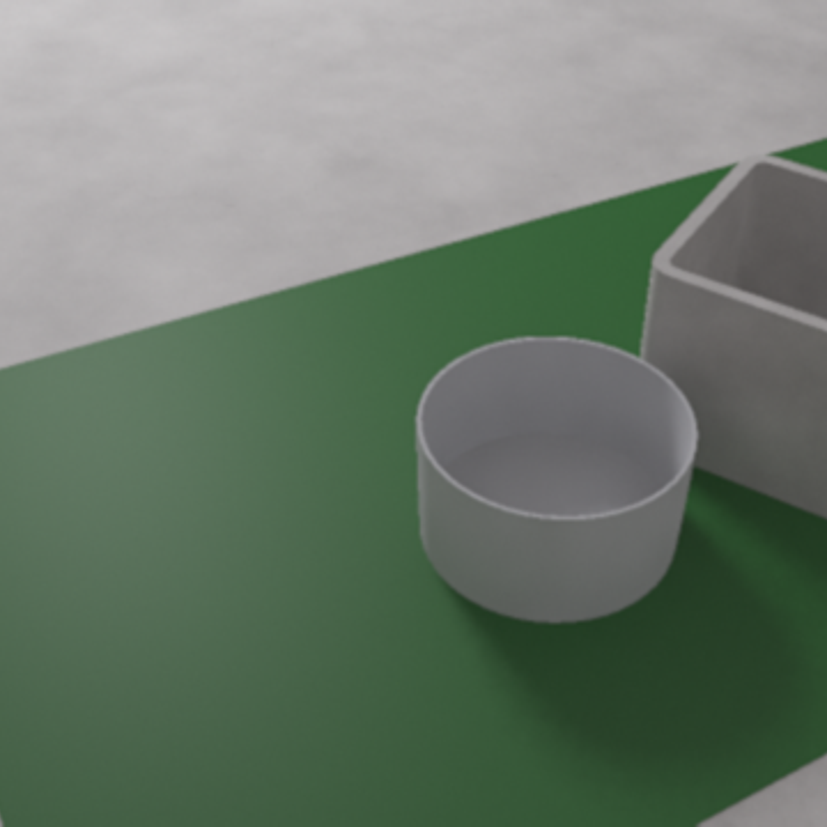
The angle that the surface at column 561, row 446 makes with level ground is 1 deg.
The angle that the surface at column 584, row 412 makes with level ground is 88 deg.
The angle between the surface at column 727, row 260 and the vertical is 1 deg.
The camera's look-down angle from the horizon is 40 deg.
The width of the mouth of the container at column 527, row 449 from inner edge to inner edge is 89 mm.
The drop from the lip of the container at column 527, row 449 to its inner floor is 43 mm.
